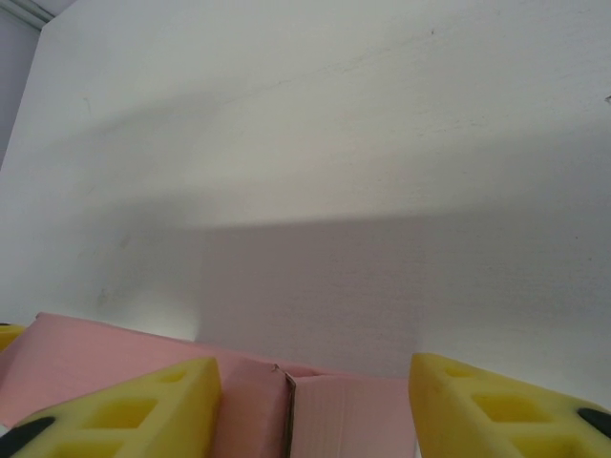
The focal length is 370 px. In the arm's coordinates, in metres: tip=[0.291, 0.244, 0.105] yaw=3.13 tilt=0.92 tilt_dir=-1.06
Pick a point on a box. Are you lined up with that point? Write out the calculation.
Box: pixel (334, 415)
Going straight down, the gripper lands at: (311, 370)
Offset right in the image ≈ 0.000 m
Offset up in the image ≈ -0.012 m
Image right, in the arm's axes = (cos(yaw), sin(yaw)) = (cos(3.13), sin(3.13)) = (-1.000, 0.012)
Image up, in the arm's axes = (-sin(yaw), cos(yaw)) = (-0.012, -1.000)
Move = offset right × image right + offset up × image up = 0.000 × (-1.000, 0.012) + (-0.012) × (-0.012, -1.000) = (0.000, 0.012) m
Goal = tip + move = (0.291, 0.244) + (0.000, 0.012) = (0.291, 0.256) m
Distance to move = √(0.000² + 0.012²) = 0.012 m
Lined up (within 0.02 m)? 0.012 < 0.02, so yes
